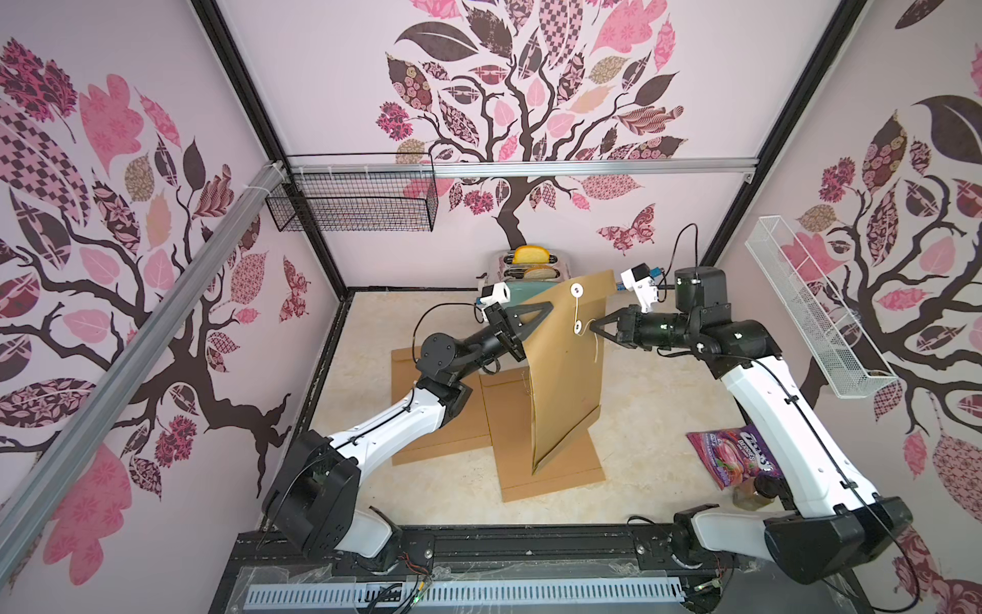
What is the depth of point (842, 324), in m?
0.737
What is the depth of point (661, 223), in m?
1.101
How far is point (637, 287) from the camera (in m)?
0.648
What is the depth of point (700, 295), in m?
0.534
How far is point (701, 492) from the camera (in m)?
0.826
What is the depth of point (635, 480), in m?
0.846
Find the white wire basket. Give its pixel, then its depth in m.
(831, 340), 0.770 m
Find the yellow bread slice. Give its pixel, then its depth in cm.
(529, 254), 104.3 cm
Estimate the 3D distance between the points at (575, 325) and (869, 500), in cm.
40.6
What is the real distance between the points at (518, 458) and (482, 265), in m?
0.599
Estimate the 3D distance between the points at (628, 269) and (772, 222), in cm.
52.3
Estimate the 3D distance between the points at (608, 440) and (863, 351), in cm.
51.5
